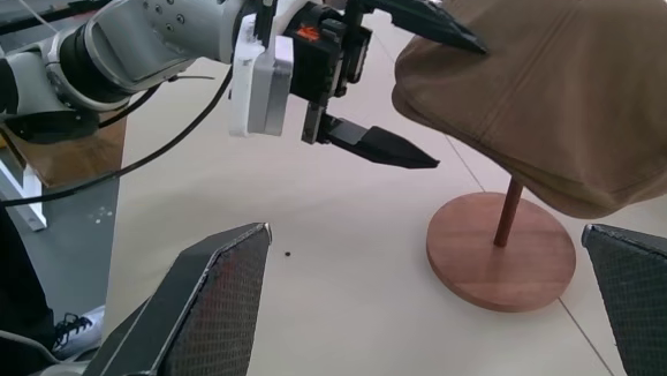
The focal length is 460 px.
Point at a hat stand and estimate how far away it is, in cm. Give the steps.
Position in the image: (502, 256)
Endpoints: (446, 203), (553, 300)
Apparent size = √((553 − 446)² + (300 − 203)²) = 144 px
True size ≈ 13.9 cm
Depth = focal length × true size / apparent size = 460 × 13.9 / 144 = 44.4 cm
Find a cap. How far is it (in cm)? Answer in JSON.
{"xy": [576, 76], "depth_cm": 26.2}
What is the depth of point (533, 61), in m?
0.264
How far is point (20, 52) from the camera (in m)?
0.341
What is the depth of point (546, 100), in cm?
26.2
